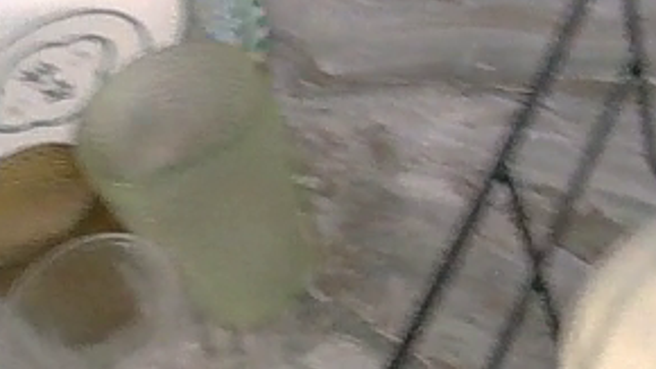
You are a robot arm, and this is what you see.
Operator: How wide does the frosted tumbler @ <182, 132> measure, in cm? Number only.
Robot: 7.2
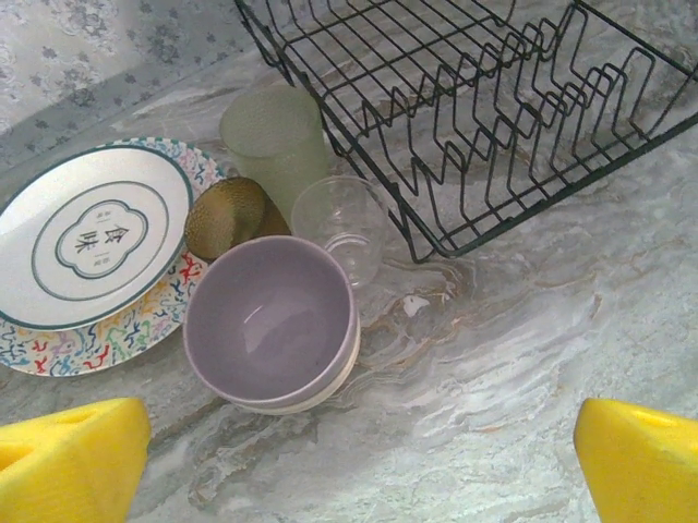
Operator: How wide does the lilac bowl @ <273, 318> measure, in cm? Number only.
Robot: 11.3
